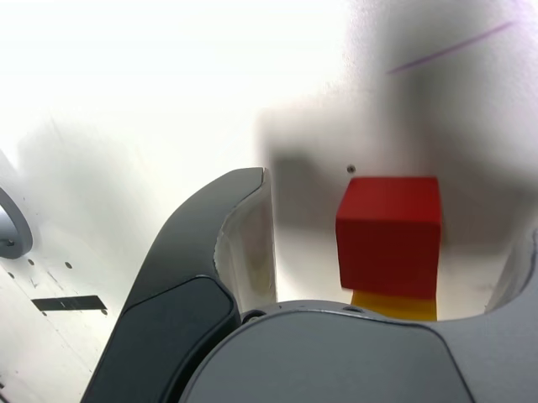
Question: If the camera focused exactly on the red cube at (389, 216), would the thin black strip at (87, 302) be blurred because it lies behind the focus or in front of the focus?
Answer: behind the focus

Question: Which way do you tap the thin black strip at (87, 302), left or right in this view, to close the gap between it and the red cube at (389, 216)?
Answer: right

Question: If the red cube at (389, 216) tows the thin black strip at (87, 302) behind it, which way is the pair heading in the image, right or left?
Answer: right

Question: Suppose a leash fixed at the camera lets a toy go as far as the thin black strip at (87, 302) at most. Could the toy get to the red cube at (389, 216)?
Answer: yes

